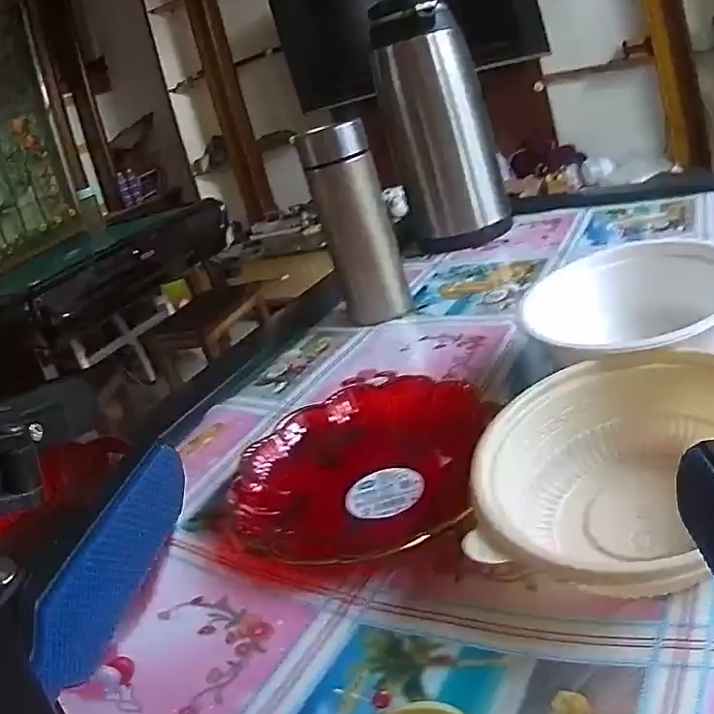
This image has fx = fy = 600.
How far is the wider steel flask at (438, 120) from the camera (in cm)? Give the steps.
True span ≈ 11.6 cm
Opposite edges: (389, 134), (484, 108)
Apparent span = √((484 − 389)² + (134 − 108)²) = 98 px
Depth = focal length × true span / apparent span = 600 × 11.6 / 98 = 71.0 cm
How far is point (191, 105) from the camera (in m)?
3.096
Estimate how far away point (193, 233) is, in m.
1.947
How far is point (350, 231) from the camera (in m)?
0.530
